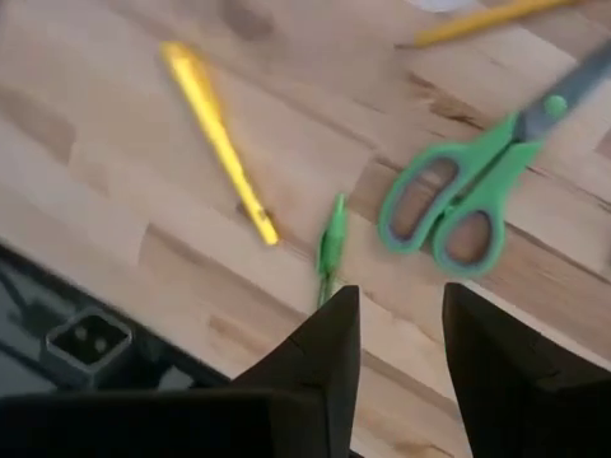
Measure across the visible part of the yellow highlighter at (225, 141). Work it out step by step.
Physical size: about 13.3 cm
Edges: (173, 42), (278, 239)
Apparent size = sqrt((278 - 173)^2 + (239 - 42)^2) = 223 px
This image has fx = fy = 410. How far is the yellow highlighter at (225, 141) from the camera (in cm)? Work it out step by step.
Depth = focal length * physical size / apparent size = 410 * 13.3 / 223 = 24.5 cm
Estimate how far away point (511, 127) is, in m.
0.215
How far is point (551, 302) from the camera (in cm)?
25.1
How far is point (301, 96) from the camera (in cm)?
24.0
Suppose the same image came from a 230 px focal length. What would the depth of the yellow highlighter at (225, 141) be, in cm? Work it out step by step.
Depth = focal length * physical size / apparent size = 230 * 13.3 / 223 = 13.7 cm
